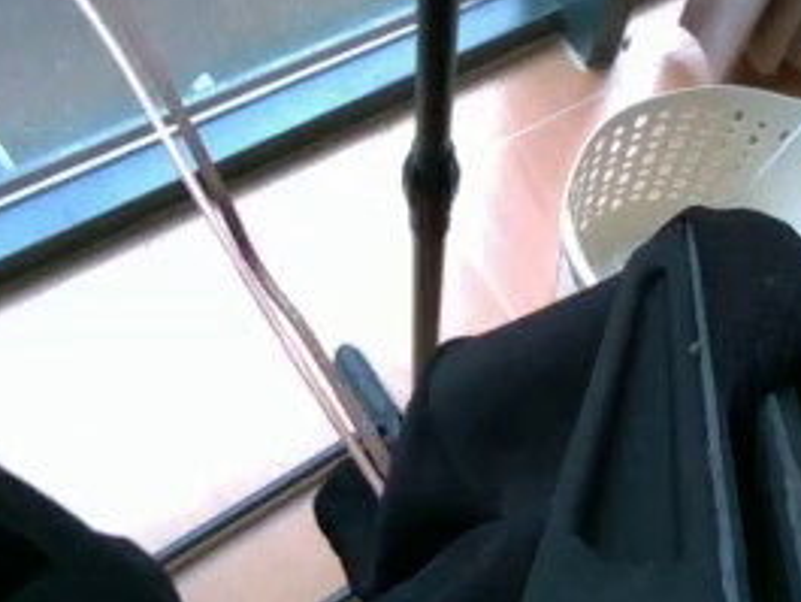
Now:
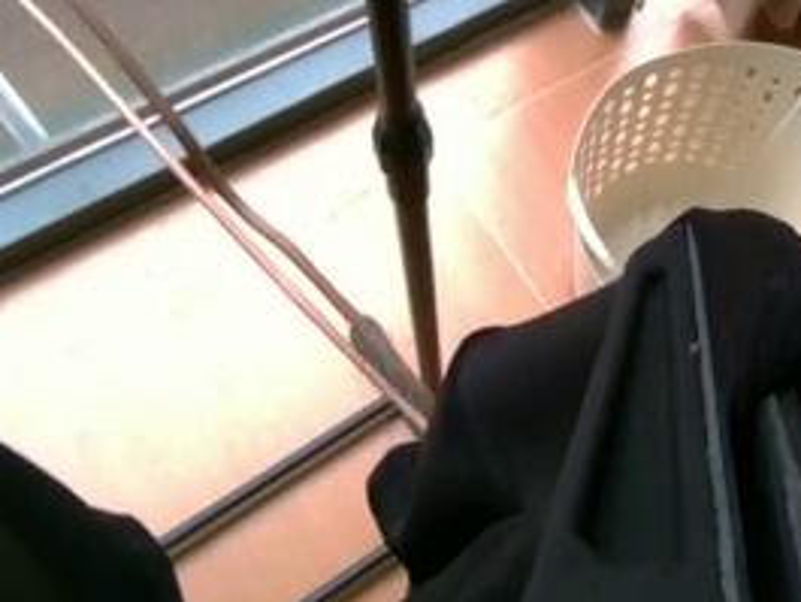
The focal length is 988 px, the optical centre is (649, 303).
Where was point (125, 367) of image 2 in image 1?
[103, 391]
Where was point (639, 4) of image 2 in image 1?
[624, 45]
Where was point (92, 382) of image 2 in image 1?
[68, 406]
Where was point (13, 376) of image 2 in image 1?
out of view
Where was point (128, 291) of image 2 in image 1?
[108, 315]
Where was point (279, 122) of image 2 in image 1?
[267, 149]
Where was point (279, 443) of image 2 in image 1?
[259, 471]
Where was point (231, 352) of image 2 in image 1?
[212, 378]
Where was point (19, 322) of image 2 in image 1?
out of view
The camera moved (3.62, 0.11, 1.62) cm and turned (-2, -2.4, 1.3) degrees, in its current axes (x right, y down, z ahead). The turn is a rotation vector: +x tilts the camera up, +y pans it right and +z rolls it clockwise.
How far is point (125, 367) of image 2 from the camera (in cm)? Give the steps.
In image 1: (103, 391)
Lens distortion: small
Corrected for the turn = (103, 391) rotated by (2, 2.4, -1.3) degrees = (159, 366)
Disparity in x = 159 - 125 = 34 px
Pixels from centre = 159 - 649 = -490 px
Depth = (focal length × move right - pixels from centre × move ahead) / disparity = (988 × 3.62 - (-490) × 1.62) / 34 = (3576.56 - (-793.8)) / 34 = 4370.36 / 34 = 128.5 cm
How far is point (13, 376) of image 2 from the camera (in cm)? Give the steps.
In image 1: out of view, so can't triangulate
Depth by eye ≈ 123.6 cm
